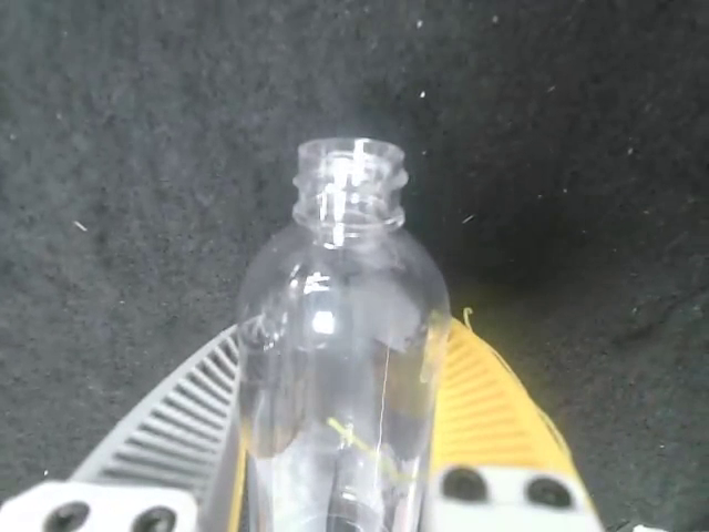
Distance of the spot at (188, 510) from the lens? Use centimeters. 7.2
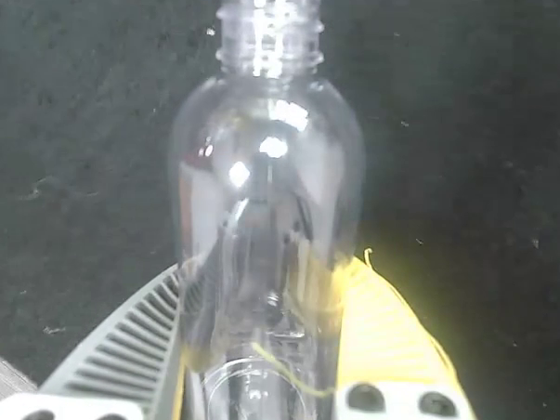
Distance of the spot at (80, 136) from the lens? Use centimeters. 14.2
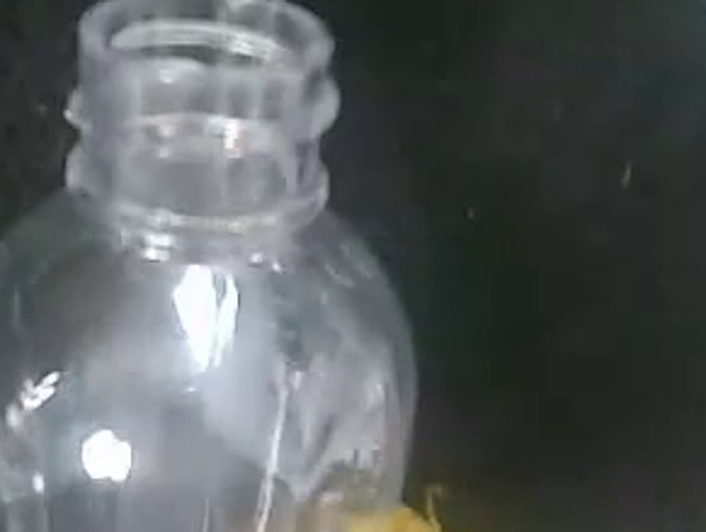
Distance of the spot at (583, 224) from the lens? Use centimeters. 12.6
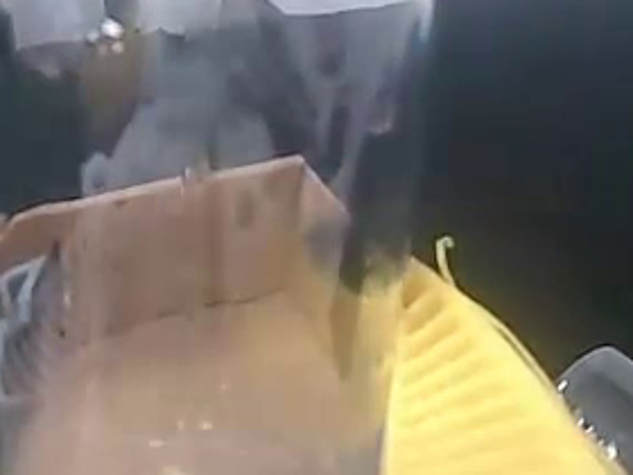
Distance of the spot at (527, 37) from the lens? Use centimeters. 61.3
